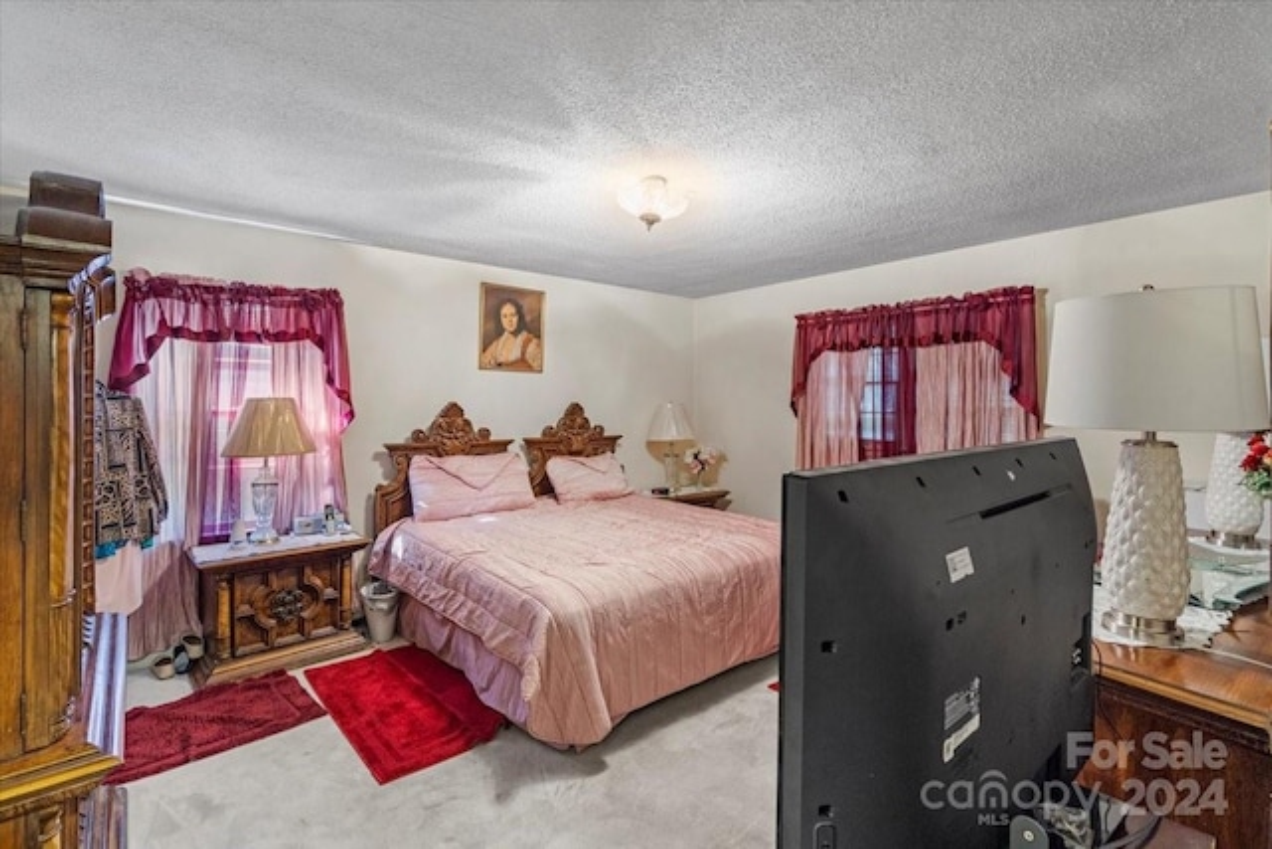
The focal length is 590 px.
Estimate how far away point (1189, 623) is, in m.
1.402
